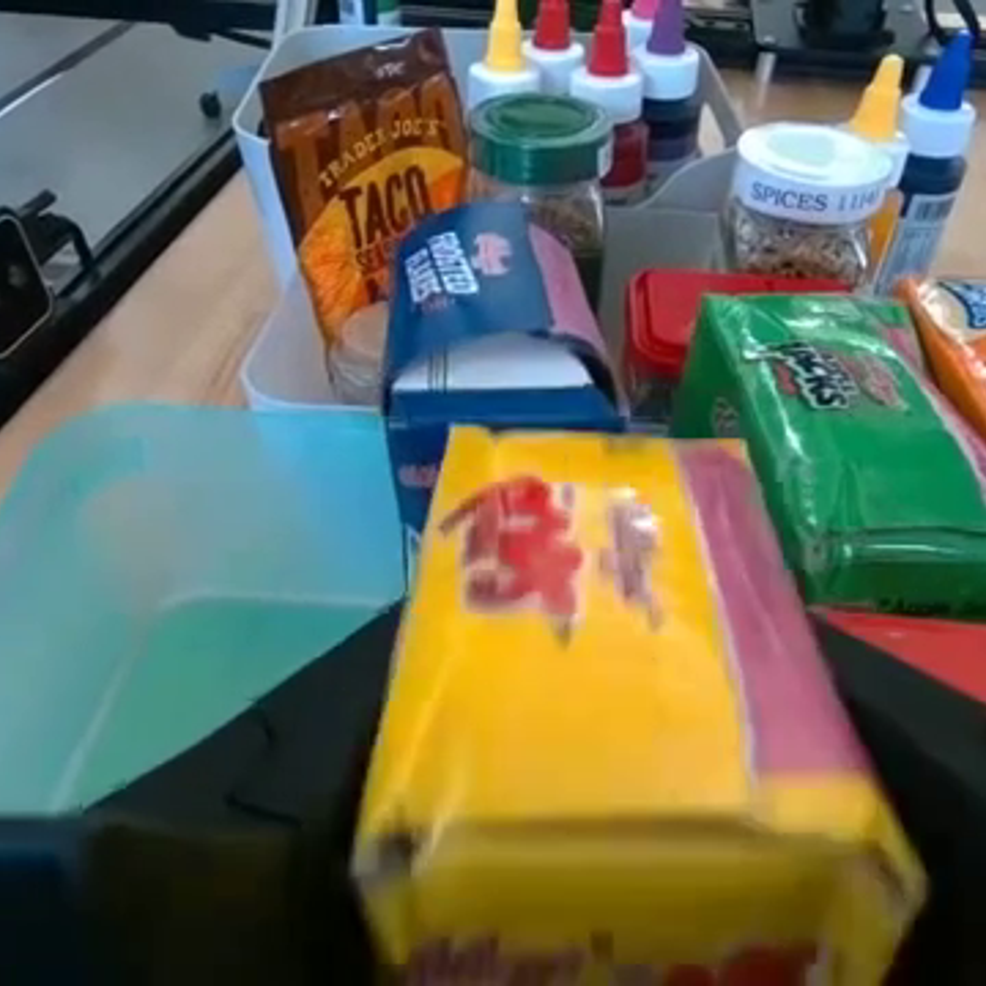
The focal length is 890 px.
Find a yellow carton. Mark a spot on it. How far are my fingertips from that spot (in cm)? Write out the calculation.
Where the fingertips would meet: pixel (603, 638), depth ≈ 10.9 cm
Yellow carton: pixel (634, 683), depth ≈ 6.9 cm
Forward = object depth - fingertip depth = 6.9 - 10.9 = -4.0 cm
Right of the fingertips ≈ -0.1 cm
Down from the fingertips ≈ -0.3 cm
Distance = √(forward² + right² + down²) = √((-4.0)² + (-0.1)² + (-0.3)²) = 4.0 cm
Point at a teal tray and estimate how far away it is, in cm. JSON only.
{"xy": [113, 631], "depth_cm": 24.7}
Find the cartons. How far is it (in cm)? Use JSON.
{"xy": [847, 436], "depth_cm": 13.5}
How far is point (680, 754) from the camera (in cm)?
6.3
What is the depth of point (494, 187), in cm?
26.8
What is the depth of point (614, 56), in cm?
32.3
